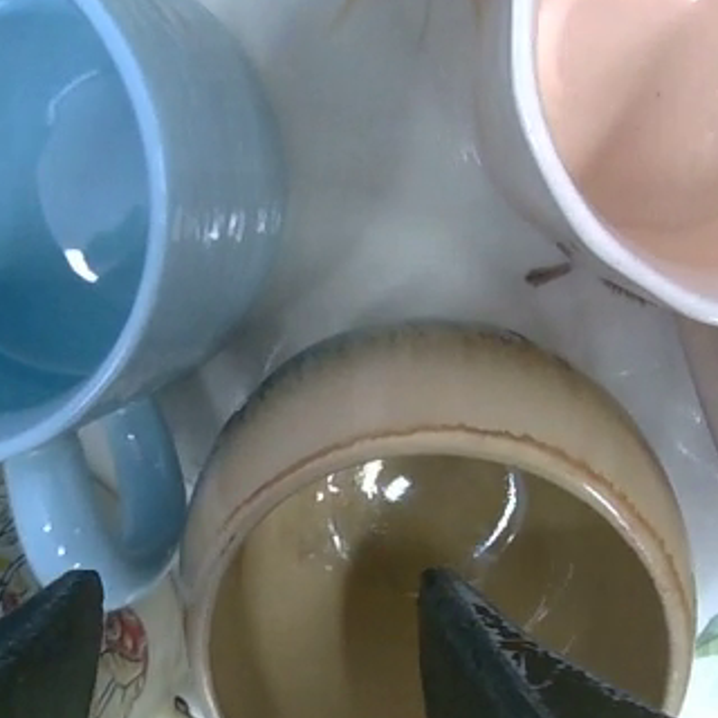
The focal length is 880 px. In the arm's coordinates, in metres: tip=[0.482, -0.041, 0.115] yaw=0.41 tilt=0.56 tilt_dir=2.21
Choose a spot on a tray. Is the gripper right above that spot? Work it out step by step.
Tray: at (357, 34)
Going straight down, the gripper lands at: (321, 445)
Gap right in the picture ≈ 0.008 m
Gap up in the picture ≈ 0.100 m
Picture right, in the arm's axes = (cos(yaw), sin(yaw)) = (cos(0.41), sin(0.41)) = (0.917, 0.399)
Picture up, in the arm's axes = (-sin(yaw), cos(yaw)) = (-0.399, 0.917)
Move = gap right × picture right + gap up × picture up = 0.008 × (0.917, 0.399) + 0.100 × (-0.399, 0.917) = (-0.033, 0.095) m
Goal = tip + move = (0.482, -0.041) + (-0.033, 0.095) = (0.449, 0.054) m
Length of the move = √((-0.033)² + 0.095²) = 0.101 m
Lined up (within 0.02 m)? 0.101 ≥ 0.02, so no
